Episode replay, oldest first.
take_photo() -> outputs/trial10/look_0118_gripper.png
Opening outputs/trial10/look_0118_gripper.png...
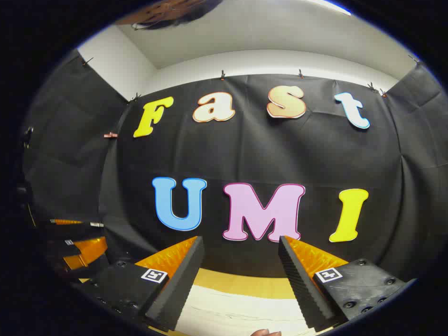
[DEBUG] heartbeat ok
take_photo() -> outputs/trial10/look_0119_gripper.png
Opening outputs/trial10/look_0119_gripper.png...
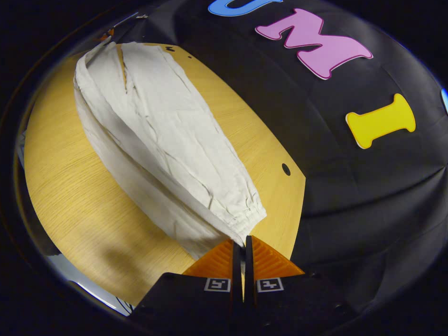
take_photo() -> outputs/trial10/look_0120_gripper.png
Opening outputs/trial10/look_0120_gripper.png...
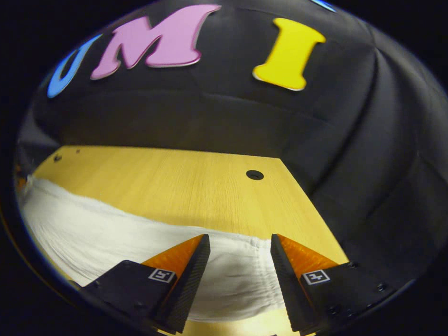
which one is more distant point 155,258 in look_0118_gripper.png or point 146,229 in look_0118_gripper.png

point 146,229 in look_0118_gripper.png

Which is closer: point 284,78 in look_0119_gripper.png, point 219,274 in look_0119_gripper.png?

point 219,274 in look_0119_gripper.png

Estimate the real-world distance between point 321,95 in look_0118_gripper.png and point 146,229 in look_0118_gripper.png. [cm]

approximately 129.0 cm

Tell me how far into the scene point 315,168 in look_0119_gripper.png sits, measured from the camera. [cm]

approximately 62.7 cm

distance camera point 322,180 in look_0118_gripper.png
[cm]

approximately 54.8 cm

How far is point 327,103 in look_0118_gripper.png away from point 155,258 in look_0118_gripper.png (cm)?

approximately 89.5 cm

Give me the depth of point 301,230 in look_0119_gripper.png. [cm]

approximately 63.5 cm

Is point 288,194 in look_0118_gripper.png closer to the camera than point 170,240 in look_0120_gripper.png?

no

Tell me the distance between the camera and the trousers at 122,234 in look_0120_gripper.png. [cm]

approximately 21.7 cm

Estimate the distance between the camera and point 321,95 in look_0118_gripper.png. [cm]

approximately 60.2 cm

